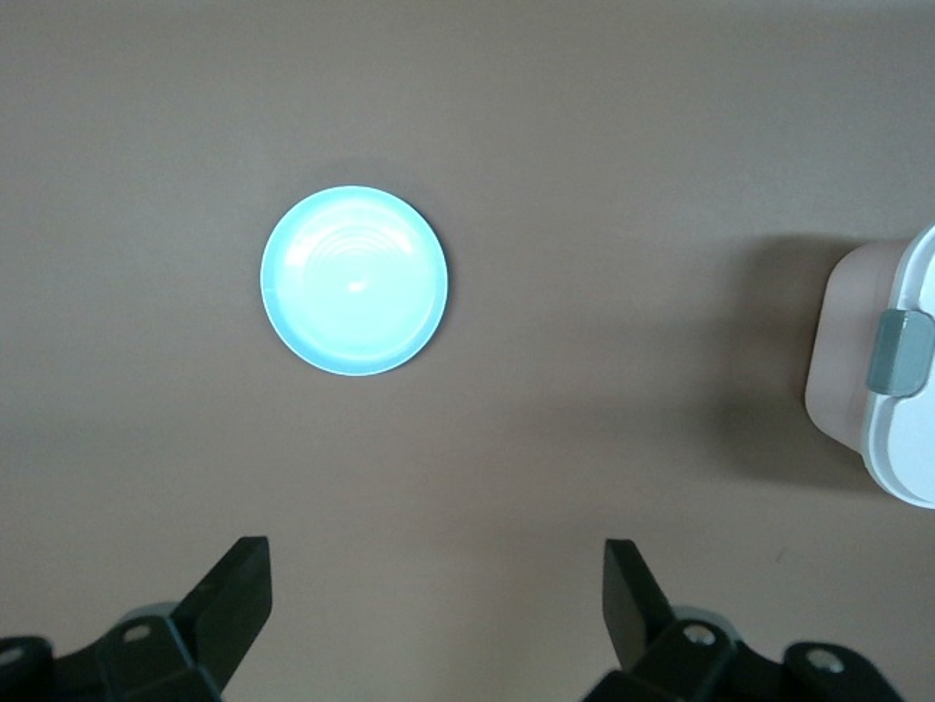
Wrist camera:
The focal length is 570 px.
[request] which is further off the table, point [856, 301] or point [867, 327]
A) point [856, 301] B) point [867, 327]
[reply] B
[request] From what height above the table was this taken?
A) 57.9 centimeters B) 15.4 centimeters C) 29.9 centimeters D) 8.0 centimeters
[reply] A
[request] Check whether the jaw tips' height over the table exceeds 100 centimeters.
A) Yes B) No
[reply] B
